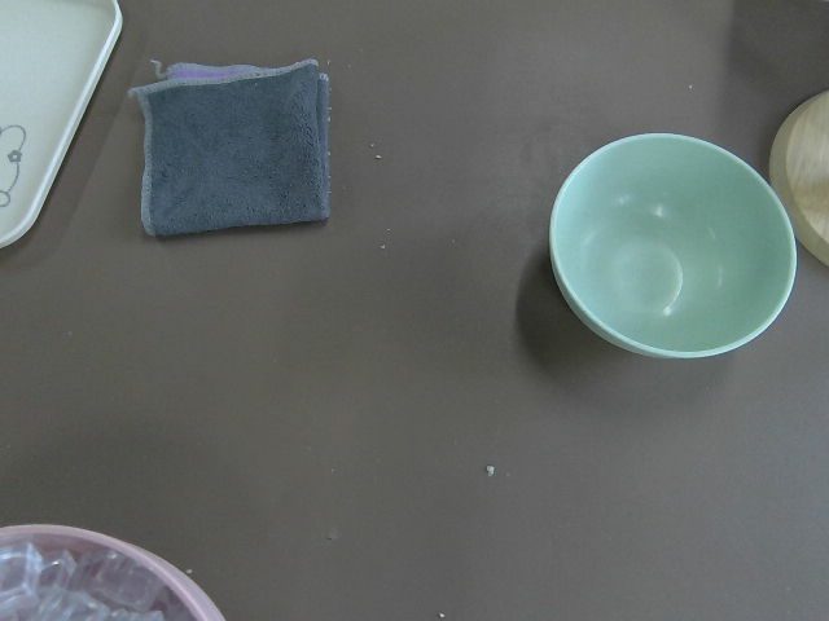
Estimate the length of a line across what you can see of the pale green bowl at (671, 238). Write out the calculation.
Physical size ≈ 13.4 cm
Edge pixels: (551, 245), (794, 245)
Size in the image = 794 - 551 = 243 px
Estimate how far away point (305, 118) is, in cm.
40.5
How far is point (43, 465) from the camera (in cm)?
36.0
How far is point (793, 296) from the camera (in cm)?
37.9
